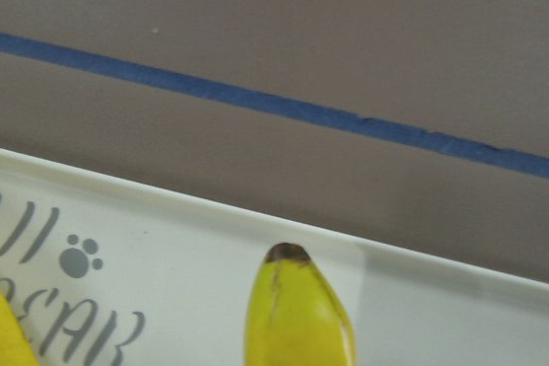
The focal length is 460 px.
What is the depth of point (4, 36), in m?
0.231
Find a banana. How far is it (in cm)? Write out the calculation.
Location: (300, 359)
Opposite edges: (245, 335), (353, 335)
Span in pixels = 353 - 245 = 108 px
Physical span ≈ 3.1 cm
Distance from the camera = focal length * physical span / span in pixels = 460 * 3.1 / 108 = 13.2 cm
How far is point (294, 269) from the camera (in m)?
0.134
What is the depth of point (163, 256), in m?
0.208
